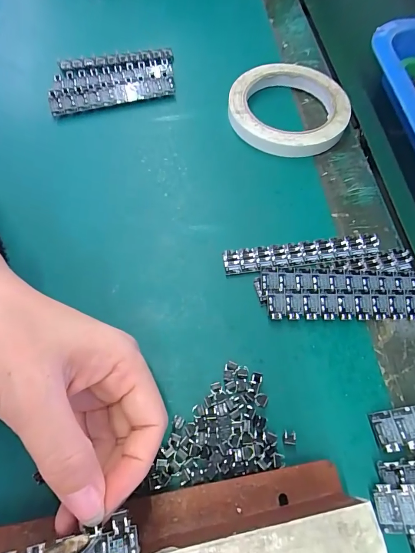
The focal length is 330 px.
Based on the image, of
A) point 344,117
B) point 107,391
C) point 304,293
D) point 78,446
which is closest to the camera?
point 78,446

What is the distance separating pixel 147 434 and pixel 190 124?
0.249 metres

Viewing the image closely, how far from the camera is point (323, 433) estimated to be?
18.4 centimetres

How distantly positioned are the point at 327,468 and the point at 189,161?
23.0 centimetres

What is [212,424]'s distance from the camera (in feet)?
0.599

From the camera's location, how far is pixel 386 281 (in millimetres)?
219

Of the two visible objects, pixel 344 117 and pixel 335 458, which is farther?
pixel 344 117

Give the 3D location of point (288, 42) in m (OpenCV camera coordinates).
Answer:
(0.086, -0.250, 0.357)

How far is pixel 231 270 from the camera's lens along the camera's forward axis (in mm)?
228

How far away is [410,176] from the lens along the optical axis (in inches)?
11.04

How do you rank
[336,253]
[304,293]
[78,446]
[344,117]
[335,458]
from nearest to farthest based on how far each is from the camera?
[78,446]
[335,458]
[304,293]
[336,253]
[344,117]

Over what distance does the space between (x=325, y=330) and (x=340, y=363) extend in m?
0.021

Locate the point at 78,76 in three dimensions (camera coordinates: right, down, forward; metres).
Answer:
(-0.118, -0.184, 0.307)

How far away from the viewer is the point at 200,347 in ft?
0.679

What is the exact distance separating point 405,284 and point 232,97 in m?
0.207

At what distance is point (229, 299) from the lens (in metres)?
0.221

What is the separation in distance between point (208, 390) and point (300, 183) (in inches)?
6.83

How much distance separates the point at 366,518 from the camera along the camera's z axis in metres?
0.135

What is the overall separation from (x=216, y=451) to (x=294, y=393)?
0.054 metres

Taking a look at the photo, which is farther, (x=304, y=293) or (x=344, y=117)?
(x=344, y=117)

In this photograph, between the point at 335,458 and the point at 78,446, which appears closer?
the point at 78,446

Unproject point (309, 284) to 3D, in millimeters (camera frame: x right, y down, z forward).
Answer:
(66, 5, 216)

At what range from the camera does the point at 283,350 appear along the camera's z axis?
0.673ft
